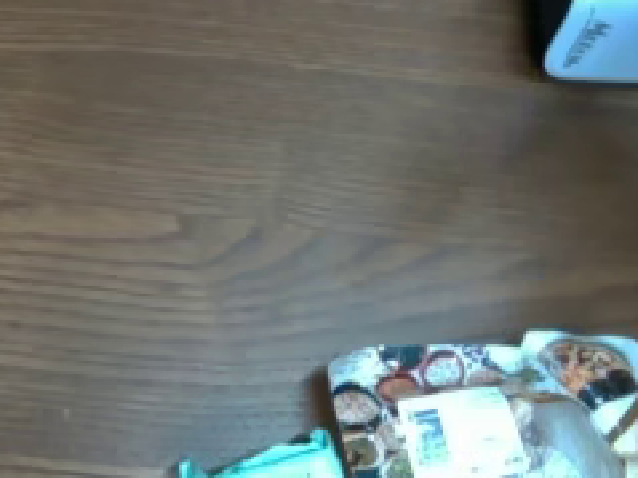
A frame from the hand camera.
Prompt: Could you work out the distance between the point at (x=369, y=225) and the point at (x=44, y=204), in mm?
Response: About 161 millimetres

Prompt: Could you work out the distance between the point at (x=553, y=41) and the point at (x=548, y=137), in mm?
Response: About 48 millimetres

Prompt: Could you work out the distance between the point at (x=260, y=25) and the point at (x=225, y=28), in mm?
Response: About 19 millimetres

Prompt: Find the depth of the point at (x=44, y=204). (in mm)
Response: About 413 millimetres

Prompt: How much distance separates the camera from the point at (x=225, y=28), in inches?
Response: About 18.4 inches

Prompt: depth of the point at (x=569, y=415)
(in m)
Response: About 0.395 metres

